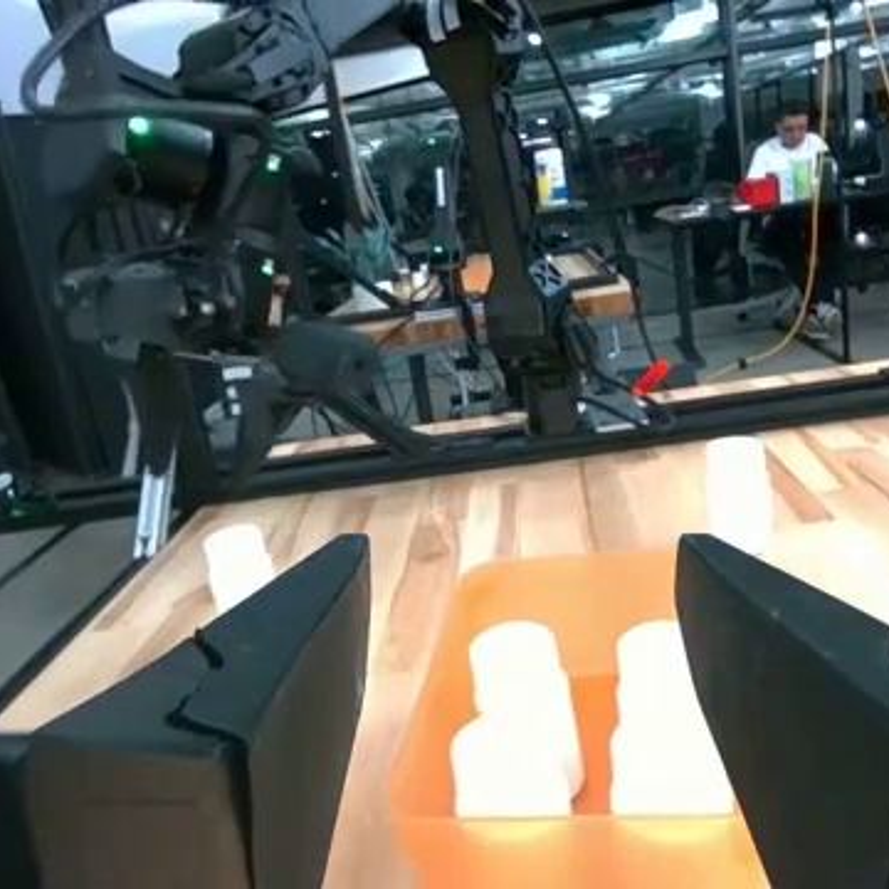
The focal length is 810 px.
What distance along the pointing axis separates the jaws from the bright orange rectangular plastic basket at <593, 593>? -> 26.4 centimetres
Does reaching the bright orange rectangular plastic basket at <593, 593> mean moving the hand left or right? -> right
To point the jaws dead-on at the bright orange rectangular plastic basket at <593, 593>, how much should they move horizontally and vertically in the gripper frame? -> right by 5.5 centimetres, then down by 16.1 centimetres
